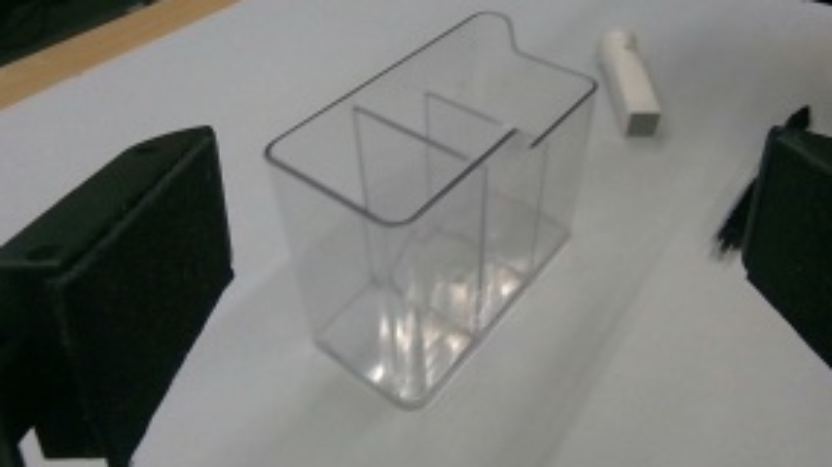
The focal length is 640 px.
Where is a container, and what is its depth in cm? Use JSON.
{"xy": [427, 173], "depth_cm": 24.1}
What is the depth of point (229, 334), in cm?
27.6
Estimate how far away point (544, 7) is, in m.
0.50
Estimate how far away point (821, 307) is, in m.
0.09
